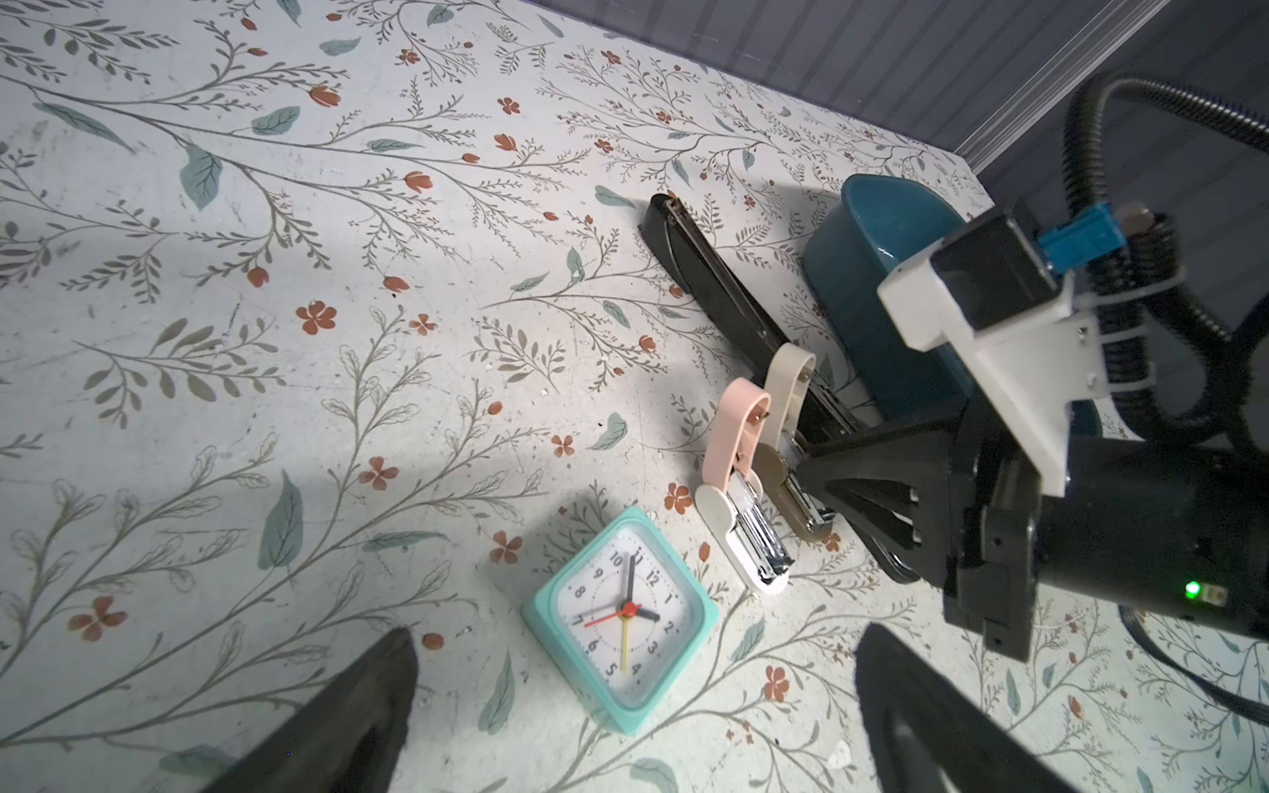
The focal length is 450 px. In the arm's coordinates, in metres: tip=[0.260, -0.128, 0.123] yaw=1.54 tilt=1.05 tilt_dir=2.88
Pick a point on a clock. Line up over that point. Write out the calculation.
Clock: pixel (623, 615)
Going straight down, the gripper lands at: (532, 670)
Error right in the image ~ 0.031 m
Error up in the image ~ 0.018 m
Image right, in the arm's axes = (cos(yaw), sin(yaw)) = (cos(1.54), sin(1.54)) = (0.031, 1.000)
Image up, in the arm's axes = (-sin(yaw), cos(yaw)) = (-1.000, 0.031)
Move = error right * image right + error up * image up = 0.031 * (0.031, 1.000) + 0.018 * (-1.000, 0.031) = (-0.017, 0.032) m
New position = tip + move = (0.260, -0.128) + (-0.017, 0.032) = (0.243, -0.096) m
Length of the move = sqrt((-0.017)**2 + 0.032**2) = 0.036 m
Lined up already (within 0.02 m)? 0.036 >= 0.02, so no
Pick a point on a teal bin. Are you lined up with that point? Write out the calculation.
Teal bin: pixel (892, 216)
Going straight down, the gripper lands at: (532, 670)
Error right in the image ~ 0.287 m
Error up in the image ~ 0.338 m
Image right, in the arm's axes = (cos(yaw), sin(yaw)) = (cos(1.54), sin(1.54)) = (0.031, 1.000)
Image up, in the arm's axes = (-sin(yaw), cos(yaw)) = (-1.000, 0.031)
Move = error right * image right + error up * image up = 0.287 * (0.031, 1.000) + 0.338 * (-1.000, 0.031) = (-0.329, 0.297) m
New position = tip + move = (0.260, -0.128) + (-0.329, 0.297) = (-0.069, 0.169) m
Length of the move = sqrt((-0.329)**2 + 0.297**2) = 0.443 m
Lined up (within 0.02 m)? 0.443 >= 0.02, so no
